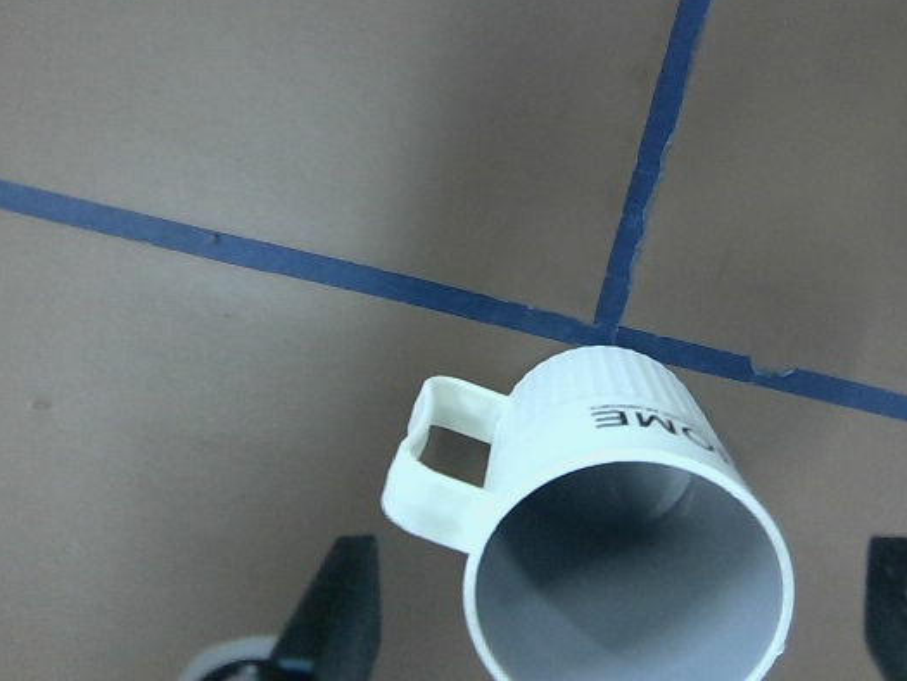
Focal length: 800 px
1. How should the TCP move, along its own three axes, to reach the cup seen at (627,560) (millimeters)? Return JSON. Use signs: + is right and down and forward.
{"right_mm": 13, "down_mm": 56, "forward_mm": 112}
